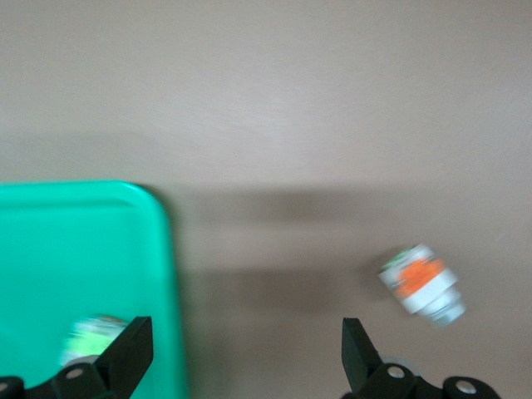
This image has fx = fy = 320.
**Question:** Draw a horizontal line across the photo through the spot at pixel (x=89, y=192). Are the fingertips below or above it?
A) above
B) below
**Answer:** B)

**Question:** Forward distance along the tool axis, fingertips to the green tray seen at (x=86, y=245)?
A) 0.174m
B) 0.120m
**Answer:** B)

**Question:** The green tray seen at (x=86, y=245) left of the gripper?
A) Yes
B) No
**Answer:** A)

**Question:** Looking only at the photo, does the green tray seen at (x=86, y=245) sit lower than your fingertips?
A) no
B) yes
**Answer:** A)

